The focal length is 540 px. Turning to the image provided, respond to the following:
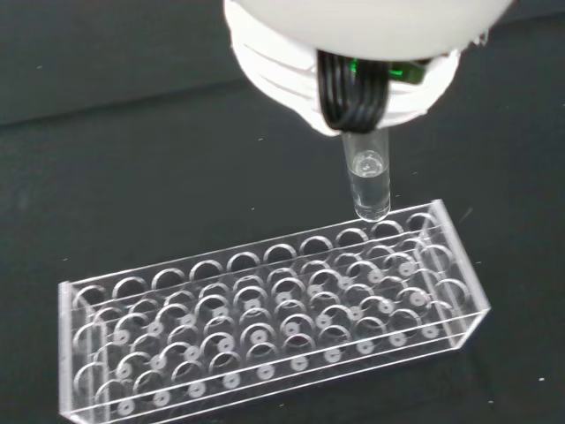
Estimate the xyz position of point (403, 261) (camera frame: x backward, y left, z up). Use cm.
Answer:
(-41.9, -9.1, -3.8)

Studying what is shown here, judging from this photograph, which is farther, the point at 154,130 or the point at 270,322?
the point at 154,130

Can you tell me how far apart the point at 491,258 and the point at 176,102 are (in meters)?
0.314

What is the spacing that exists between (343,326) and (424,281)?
0.235 feet

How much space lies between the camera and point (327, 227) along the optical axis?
1.439 ft

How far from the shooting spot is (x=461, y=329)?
0.376 meters

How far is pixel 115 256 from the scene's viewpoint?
0.429m

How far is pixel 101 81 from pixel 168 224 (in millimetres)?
183

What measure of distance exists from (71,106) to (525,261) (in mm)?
423

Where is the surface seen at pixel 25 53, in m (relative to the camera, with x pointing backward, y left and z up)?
(-0.554, 0.264, 0.163)

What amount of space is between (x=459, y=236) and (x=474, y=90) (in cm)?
16.3

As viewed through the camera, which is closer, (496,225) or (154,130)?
(496,225)

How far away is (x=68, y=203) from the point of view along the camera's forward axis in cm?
45.7

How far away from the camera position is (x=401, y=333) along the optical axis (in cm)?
39.1

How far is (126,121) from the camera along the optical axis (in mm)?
504

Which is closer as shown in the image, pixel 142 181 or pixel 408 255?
pixel 408 255

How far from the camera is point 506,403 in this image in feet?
1.204

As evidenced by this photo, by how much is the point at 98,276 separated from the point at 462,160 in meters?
0.314

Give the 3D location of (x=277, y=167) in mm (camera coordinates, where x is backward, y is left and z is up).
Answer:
(-473, 7, 40)

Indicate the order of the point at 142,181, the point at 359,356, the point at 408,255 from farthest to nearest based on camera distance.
the point at 142,181 > the point at 408,255 > the point at 359,356

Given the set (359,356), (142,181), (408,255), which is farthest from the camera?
(142,181)

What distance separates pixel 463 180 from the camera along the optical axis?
46.2 cm

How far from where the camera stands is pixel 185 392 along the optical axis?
37.1 centimetres
